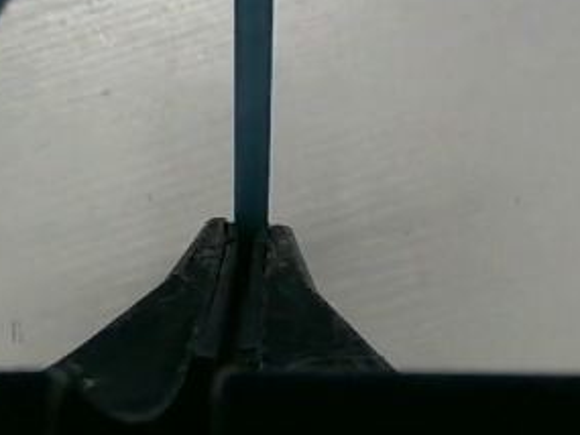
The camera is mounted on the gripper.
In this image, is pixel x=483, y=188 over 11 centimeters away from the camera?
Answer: yes
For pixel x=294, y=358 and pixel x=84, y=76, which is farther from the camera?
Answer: Pixel x=84, y=76 is farther.
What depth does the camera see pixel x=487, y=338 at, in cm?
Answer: Looks like 26.6 centimeters.
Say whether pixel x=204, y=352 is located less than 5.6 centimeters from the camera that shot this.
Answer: no
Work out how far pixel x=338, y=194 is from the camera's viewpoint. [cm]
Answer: 25.4 centimeters.
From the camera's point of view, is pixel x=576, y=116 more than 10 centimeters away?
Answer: yes
